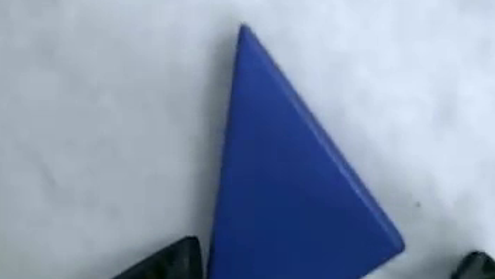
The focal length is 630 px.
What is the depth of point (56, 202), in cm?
13.3
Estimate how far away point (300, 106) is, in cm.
11.6
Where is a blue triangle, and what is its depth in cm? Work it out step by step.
Position in the image: (303, 231)
Edge pixels: (216, 202), (392, 225)
Size in pixels = sqrt((392 - 216)^2 + (225 - 202)^2) = 177 px
Actual size: about 3.4 cm
Depth = focal length * actual size / size in pixels = 630 * 3.4 / 177 = 12.1 cm
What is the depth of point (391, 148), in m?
0.118
